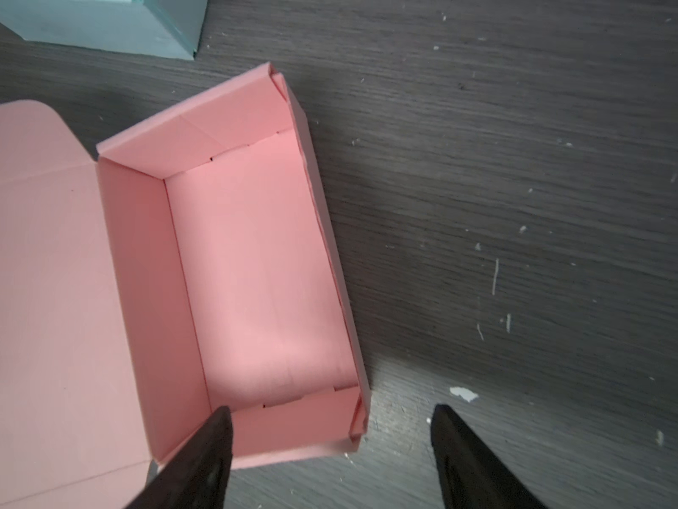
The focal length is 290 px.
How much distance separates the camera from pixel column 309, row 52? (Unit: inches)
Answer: roughly 6.4 in
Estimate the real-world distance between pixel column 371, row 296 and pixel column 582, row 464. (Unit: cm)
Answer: roughly 12.0 cm
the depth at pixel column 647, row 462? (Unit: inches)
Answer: roughly 5.0 in
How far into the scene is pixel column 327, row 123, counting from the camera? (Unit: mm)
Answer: roughly 160 mm
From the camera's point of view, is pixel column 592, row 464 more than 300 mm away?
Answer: no
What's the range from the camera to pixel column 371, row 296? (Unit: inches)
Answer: roughly 6.0 in
